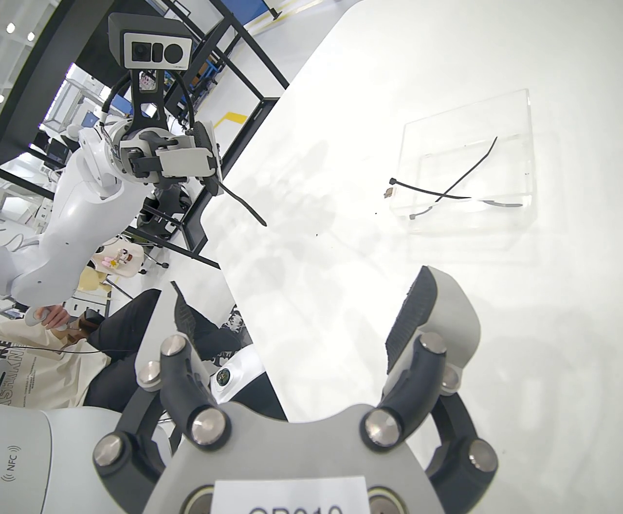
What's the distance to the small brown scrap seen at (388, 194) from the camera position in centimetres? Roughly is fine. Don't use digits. twenty-six centimetres
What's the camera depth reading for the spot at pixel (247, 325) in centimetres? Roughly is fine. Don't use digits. thirty-three centimetres
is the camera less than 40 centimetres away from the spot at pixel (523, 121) yes
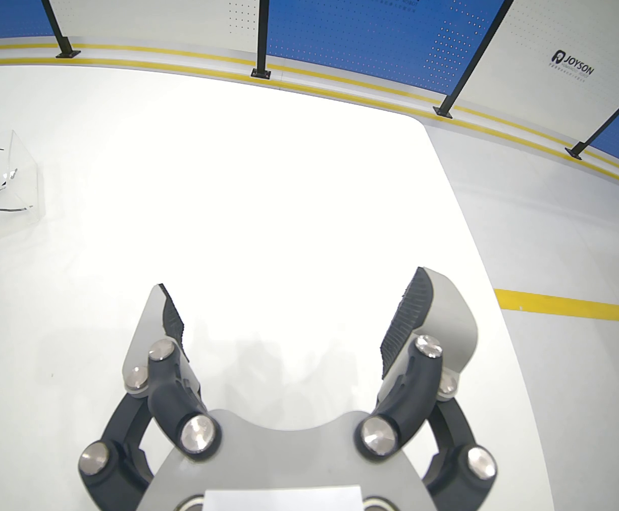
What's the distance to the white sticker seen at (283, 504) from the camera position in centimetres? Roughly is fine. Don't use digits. five centimetres
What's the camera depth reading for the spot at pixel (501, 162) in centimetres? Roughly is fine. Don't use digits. one hundred sixty-five centimetres
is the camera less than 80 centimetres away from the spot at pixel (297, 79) no
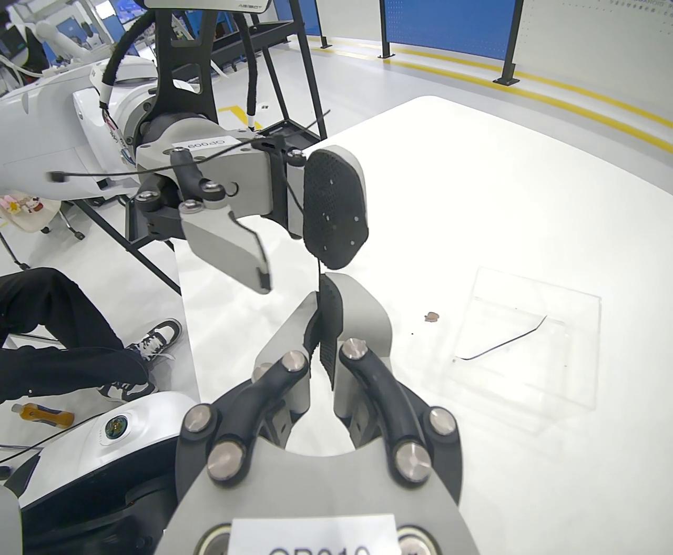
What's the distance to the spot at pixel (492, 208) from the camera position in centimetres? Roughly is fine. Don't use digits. thirty-one centimetres
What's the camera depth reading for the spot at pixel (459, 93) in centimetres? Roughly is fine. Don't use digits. one hundred fifty-one centimetres
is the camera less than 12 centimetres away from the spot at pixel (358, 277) no
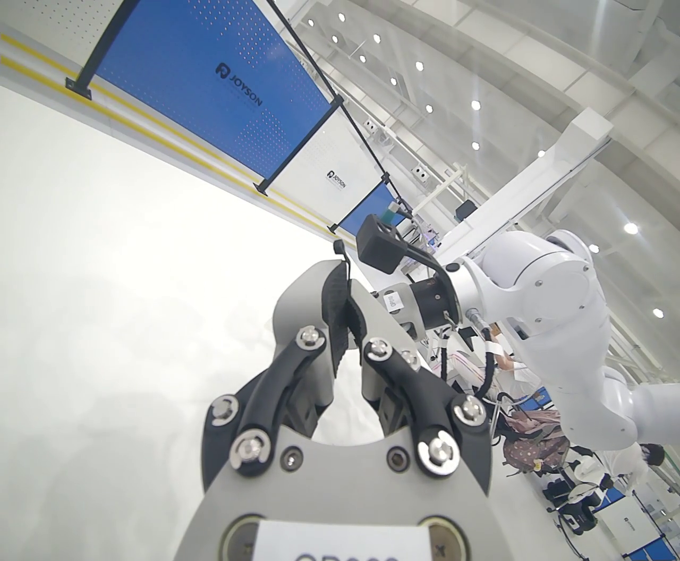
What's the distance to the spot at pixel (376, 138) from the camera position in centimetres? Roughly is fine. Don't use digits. five hundred thirteen centimetres
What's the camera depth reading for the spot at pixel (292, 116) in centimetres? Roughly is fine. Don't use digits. one hundred ninety-two centimetres
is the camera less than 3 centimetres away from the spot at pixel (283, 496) no
